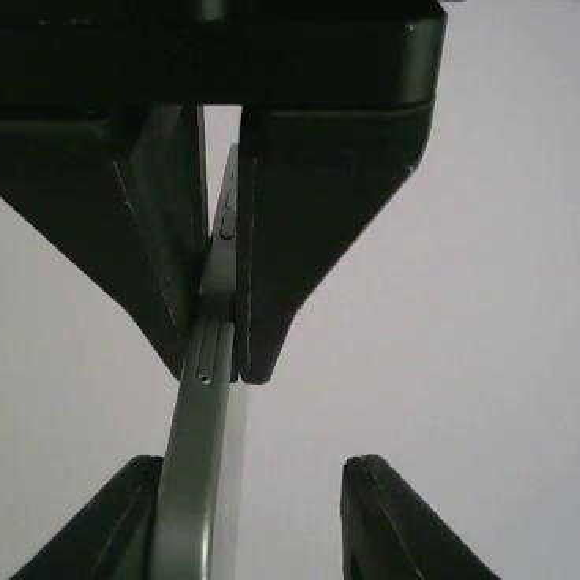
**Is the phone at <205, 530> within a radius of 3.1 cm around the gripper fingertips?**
yes

